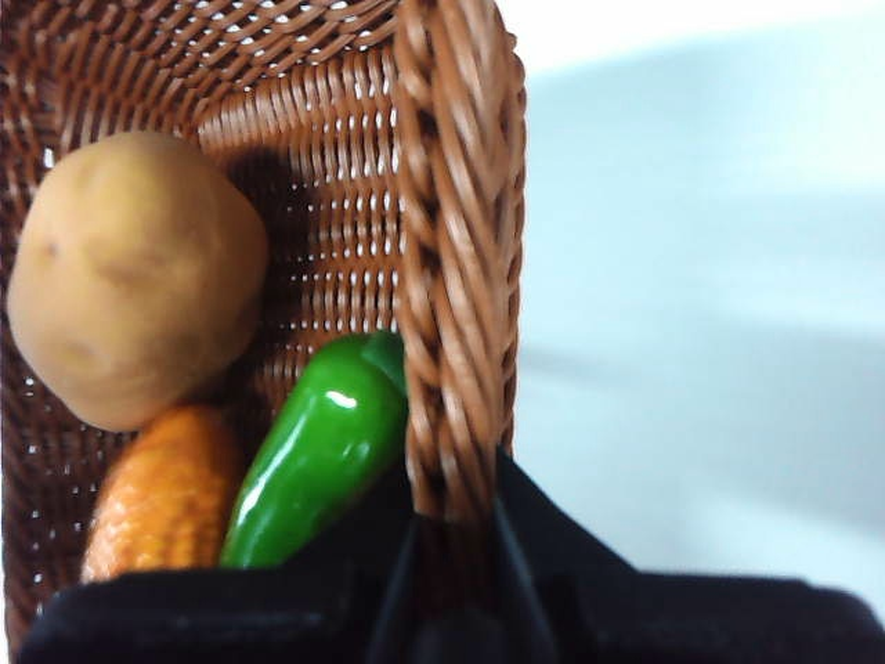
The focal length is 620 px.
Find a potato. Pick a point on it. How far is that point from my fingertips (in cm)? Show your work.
Where the fingertips would meet: at (458, 479), depth ≈ 12.3 cm
Potato: at (133, 277), depth ≈ 16.9 cm
Ahead = object depth − fingertip depth = 16.9 − 12.3 = 4.6 cm
Right of the fingertips ≈ -8.7 cm
Down from the fingertips ≈ -4.4 cm
Straight-line distance = √(ahead² + right² + down²) = √(4.6² + (-8.7)² + (-4.4)²) = 10.8 cm
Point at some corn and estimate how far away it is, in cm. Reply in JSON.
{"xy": [166, 490], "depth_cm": 17.0}
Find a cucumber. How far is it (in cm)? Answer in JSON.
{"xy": [318, 448], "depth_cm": 13.3}
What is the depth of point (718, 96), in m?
0.280
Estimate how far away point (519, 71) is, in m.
0.129
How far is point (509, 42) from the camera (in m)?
0.103
